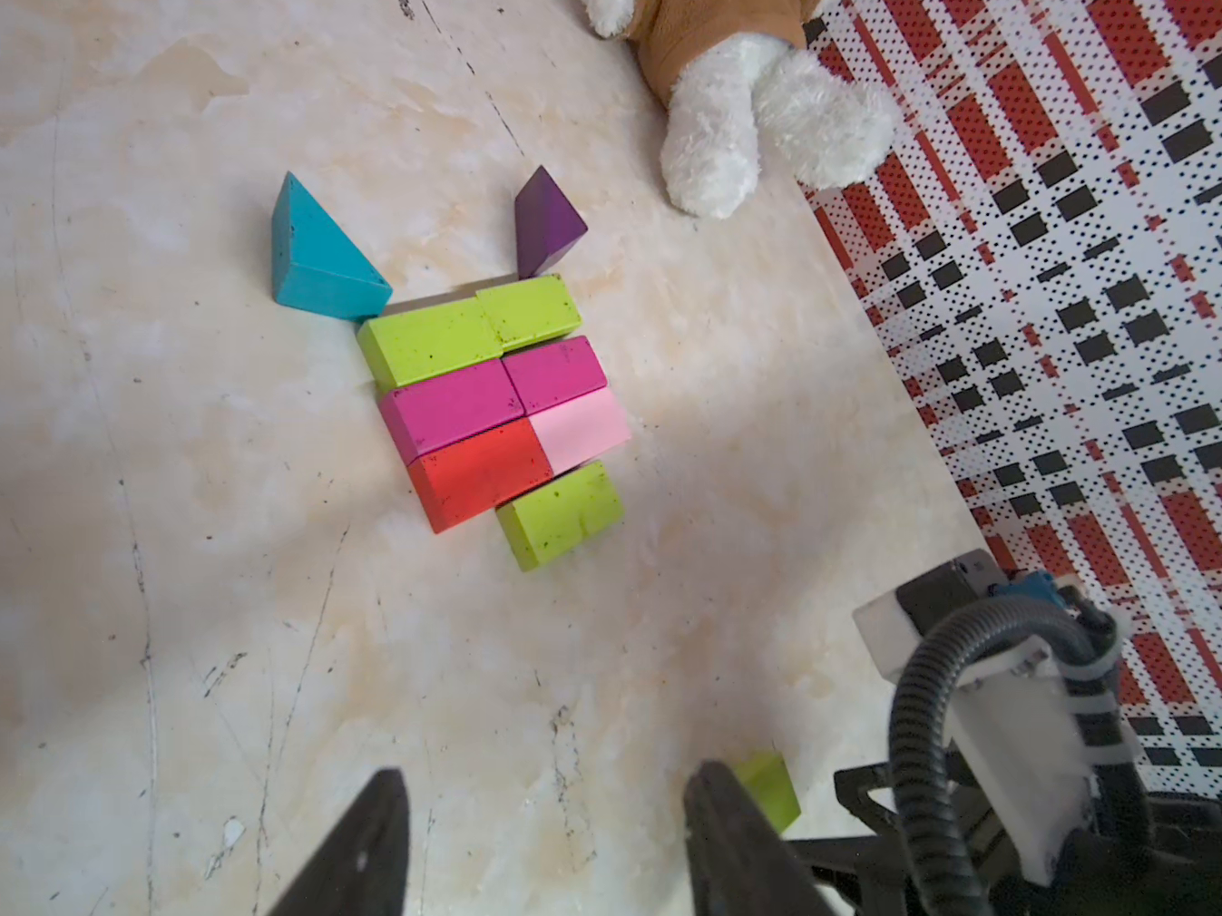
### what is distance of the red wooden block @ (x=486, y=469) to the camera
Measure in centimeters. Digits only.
26.6

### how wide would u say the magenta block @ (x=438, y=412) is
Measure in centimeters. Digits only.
2.7

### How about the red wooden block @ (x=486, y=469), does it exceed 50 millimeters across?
No

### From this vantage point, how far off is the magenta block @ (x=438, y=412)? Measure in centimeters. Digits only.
26.2

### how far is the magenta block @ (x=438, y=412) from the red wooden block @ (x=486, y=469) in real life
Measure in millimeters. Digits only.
31

